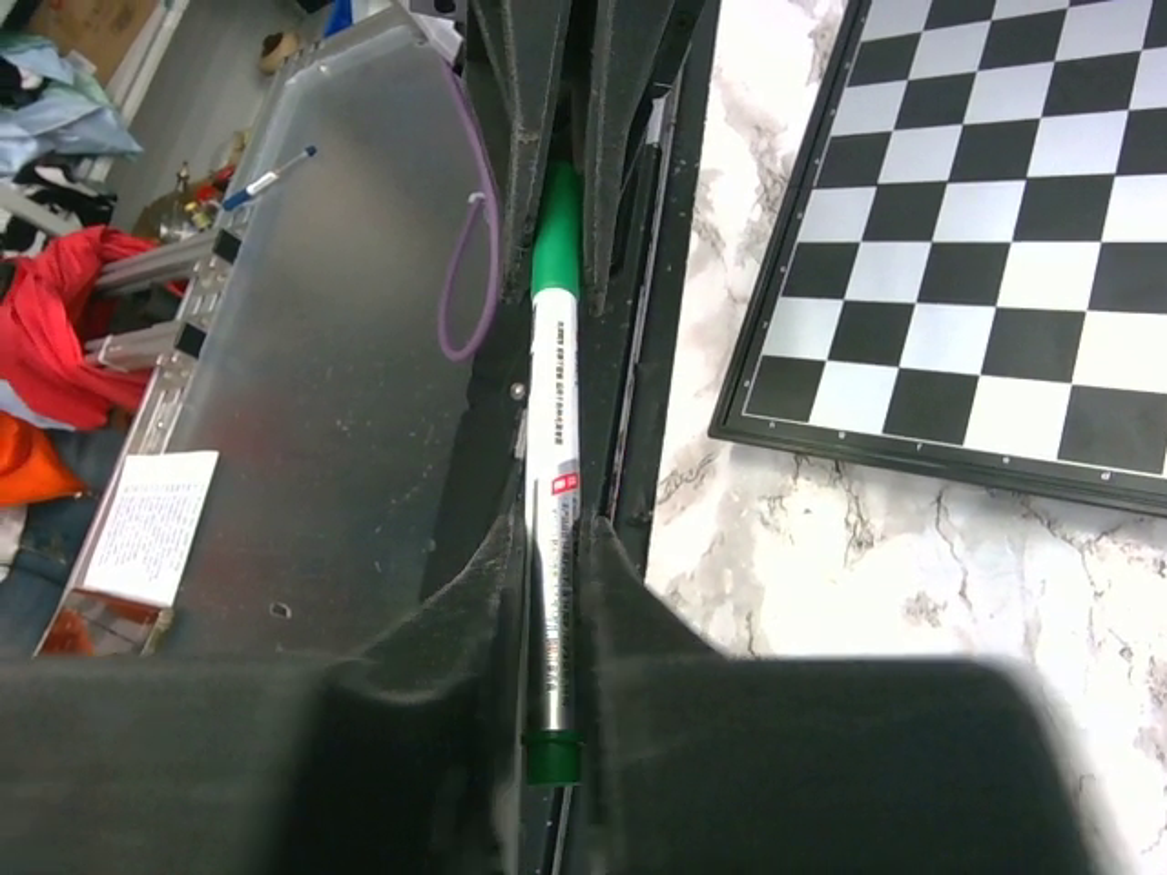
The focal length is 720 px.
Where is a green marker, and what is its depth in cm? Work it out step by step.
Pixel: (553, 401)
Edges: (526, 473), (578, 473)
Size in pixels = 578 - 526 = 52 px
True size ≈ 1.0 cm
Depth = focal length * true size / size in pixels = 720 * 1.0 / 52 = 13.8 cm
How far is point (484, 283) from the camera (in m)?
0.554
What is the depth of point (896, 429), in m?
0.335
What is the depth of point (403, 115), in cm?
71.4
